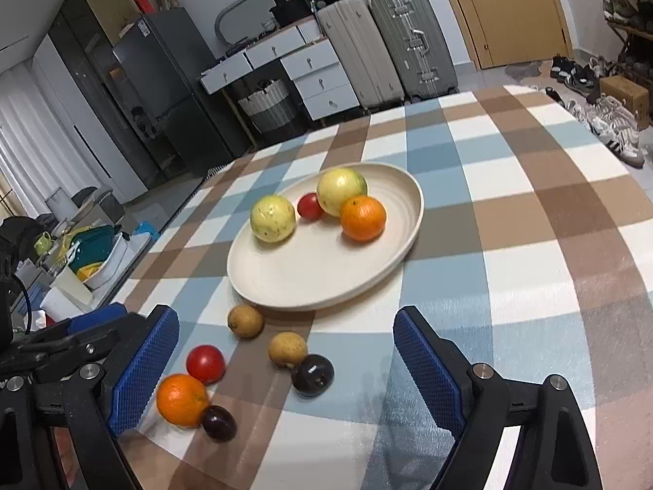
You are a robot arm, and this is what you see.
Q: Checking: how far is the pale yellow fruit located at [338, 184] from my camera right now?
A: 27.6 cm
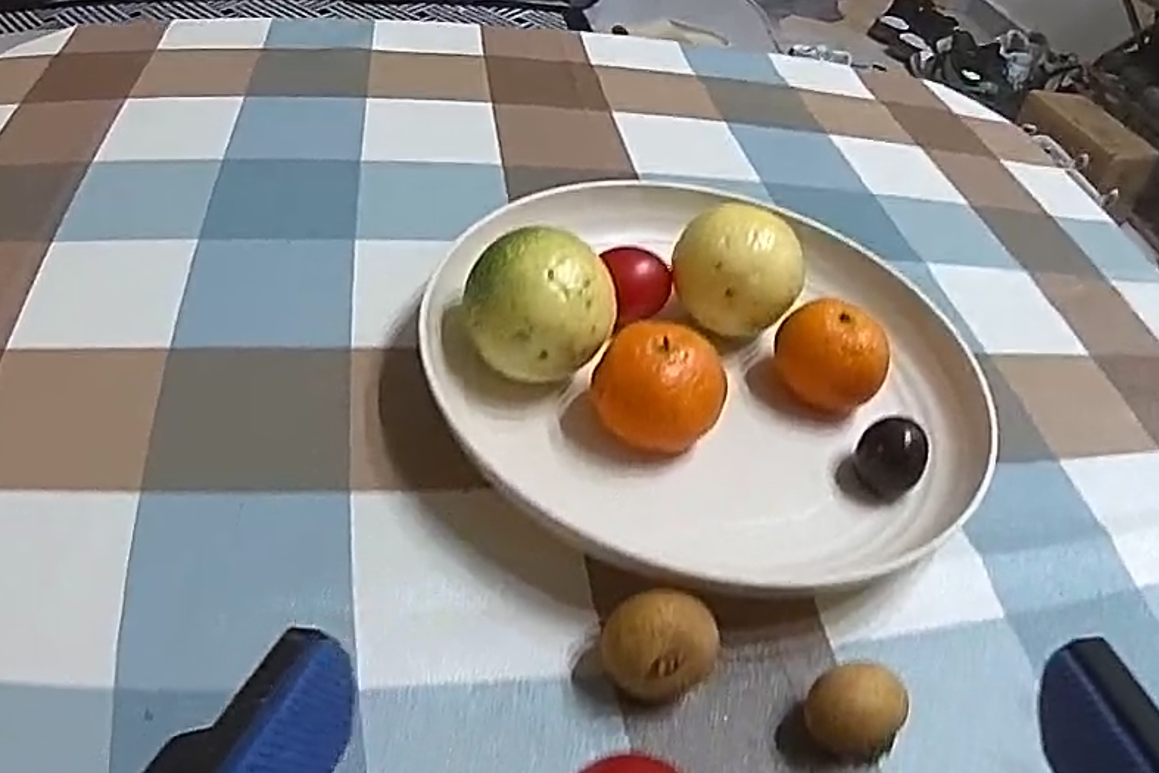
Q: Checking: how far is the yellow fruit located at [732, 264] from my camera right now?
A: 30.9 cm
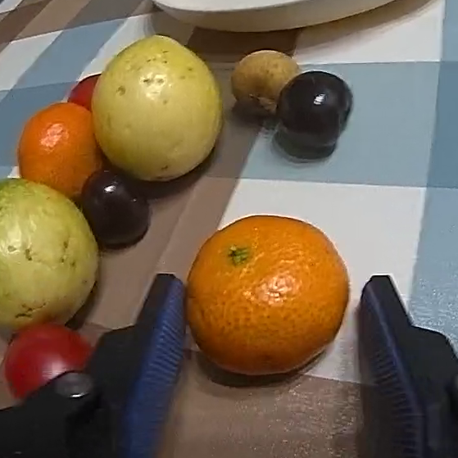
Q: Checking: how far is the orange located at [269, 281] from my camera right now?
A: 11.1 cm
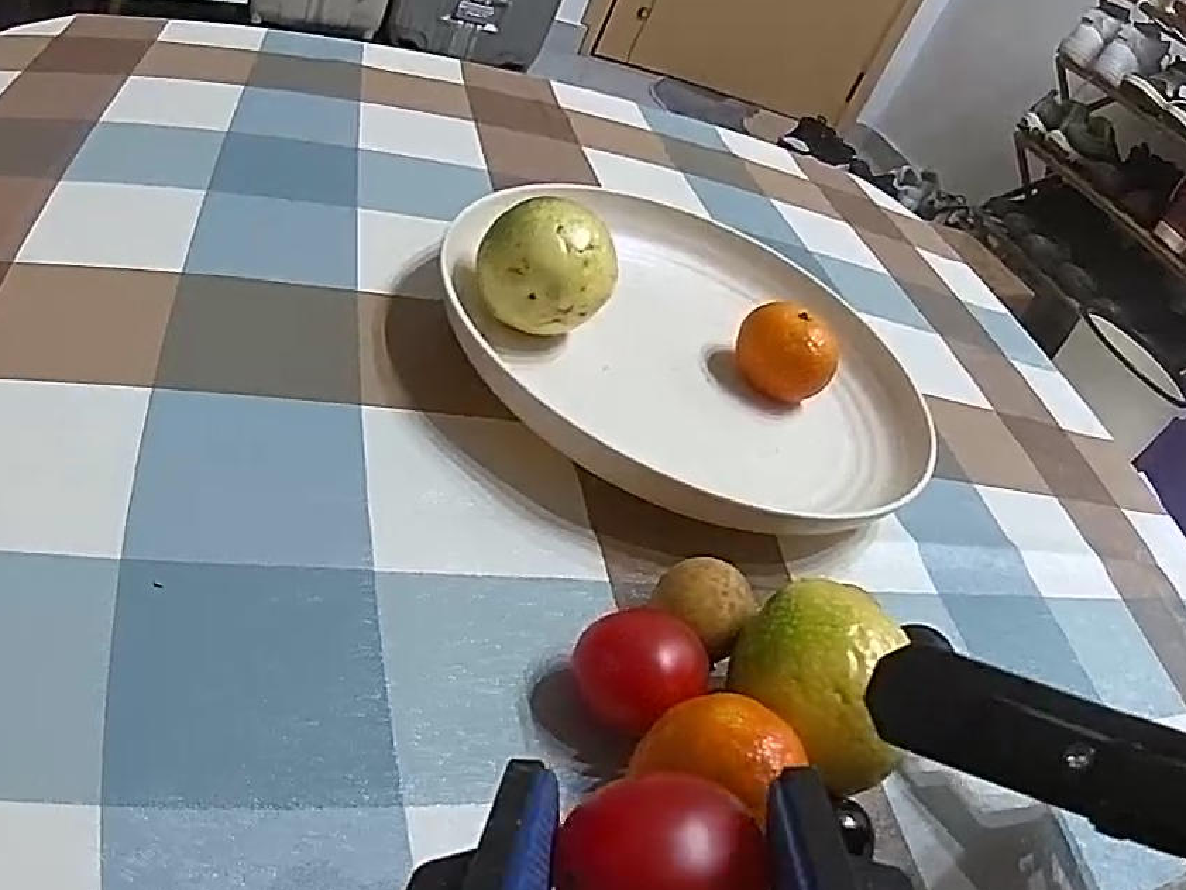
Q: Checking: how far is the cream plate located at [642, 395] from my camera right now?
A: 30.6 cm
